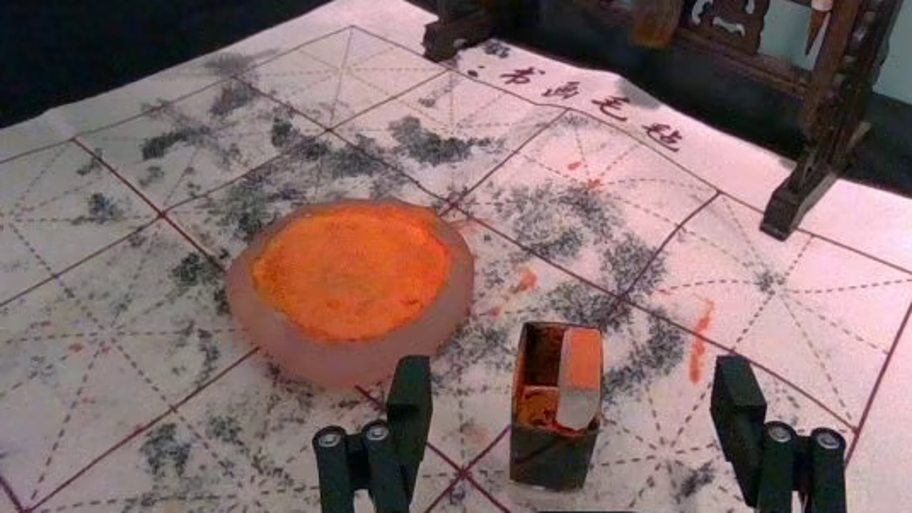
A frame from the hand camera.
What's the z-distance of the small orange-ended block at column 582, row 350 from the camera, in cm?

18.3 centimeters.

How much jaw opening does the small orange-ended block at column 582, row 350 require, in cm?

1.1 centimeters.

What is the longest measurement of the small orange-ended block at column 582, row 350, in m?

0.028 meters.

